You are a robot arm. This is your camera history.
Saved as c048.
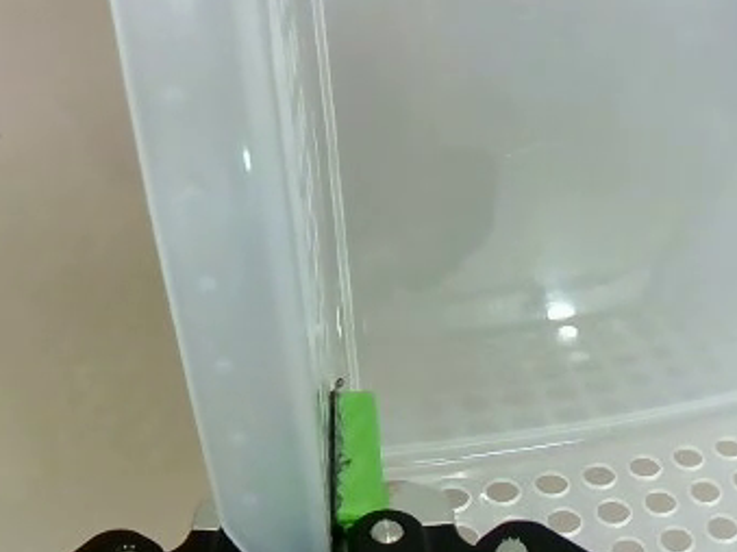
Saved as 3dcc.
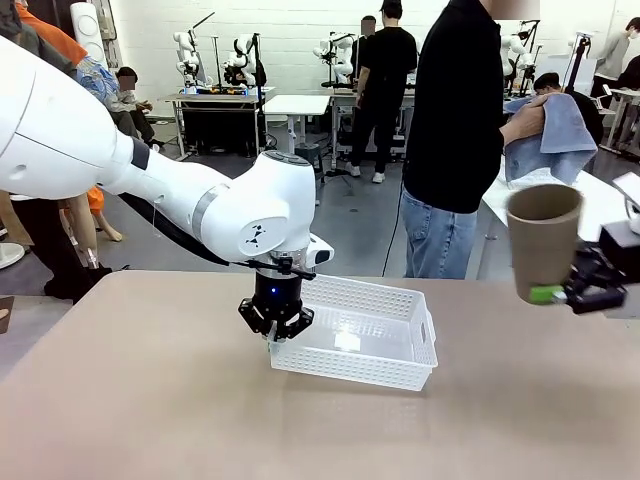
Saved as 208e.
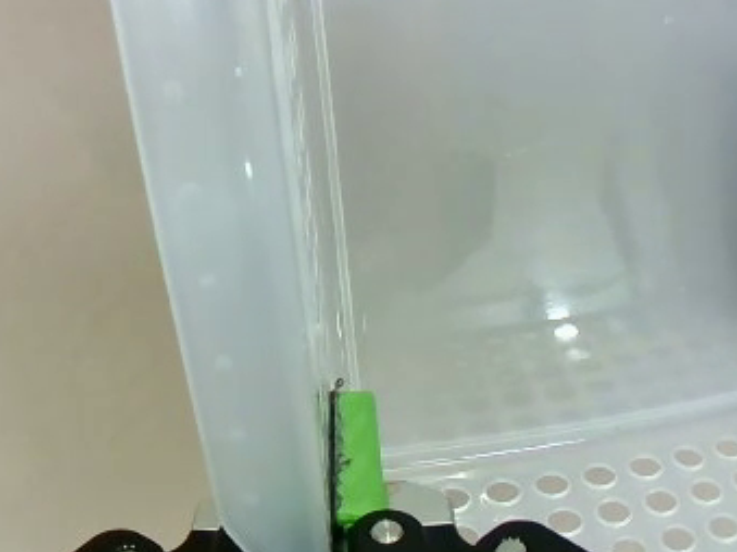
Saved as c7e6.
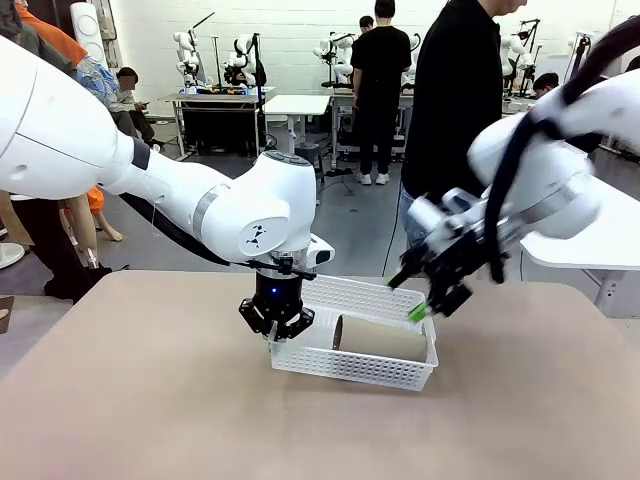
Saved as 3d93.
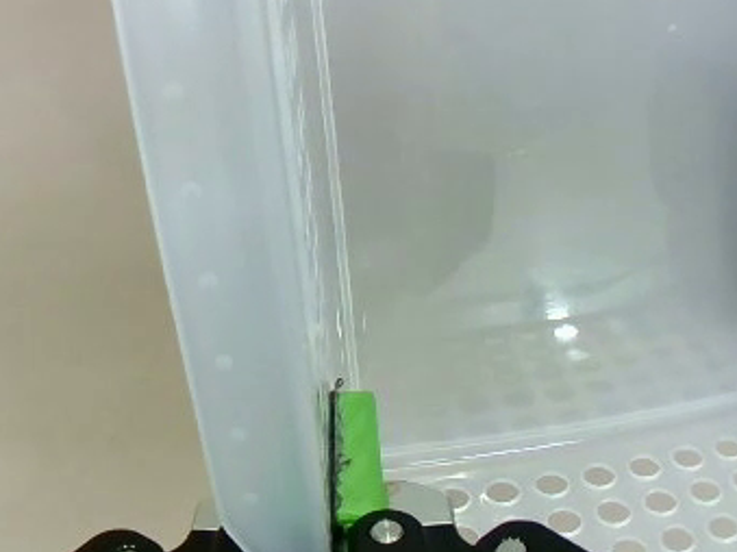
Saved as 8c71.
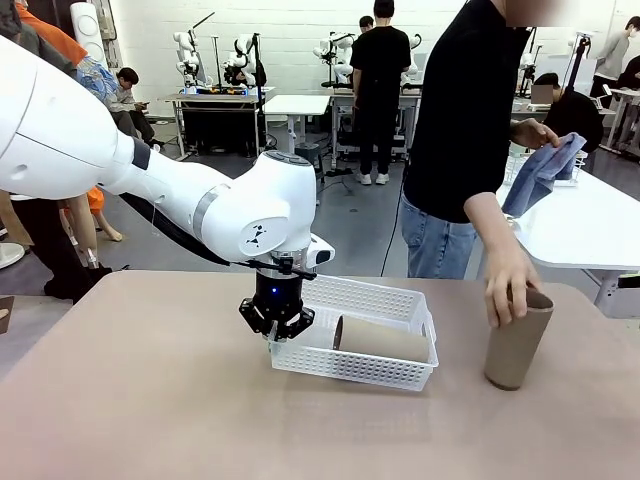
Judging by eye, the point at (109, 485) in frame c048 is 0.238 m from the camera.
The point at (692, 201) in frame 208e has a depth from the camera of 0.199 m.
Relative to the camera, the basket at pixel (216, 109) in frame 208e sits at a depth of 0.078 m.
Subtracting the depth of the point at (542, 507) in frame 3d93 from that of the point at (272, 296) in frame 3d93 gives -0.129 m.
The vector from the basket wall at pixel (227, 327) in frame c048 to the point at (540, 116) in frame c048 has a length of 0.124 m.
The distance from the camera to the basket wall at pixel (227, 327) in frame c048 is 0.088 m.
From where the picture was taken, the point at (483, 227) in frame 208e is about 0.200 m away.
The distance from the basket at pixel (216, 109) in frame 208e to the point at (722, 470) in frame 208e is 0.195 m.
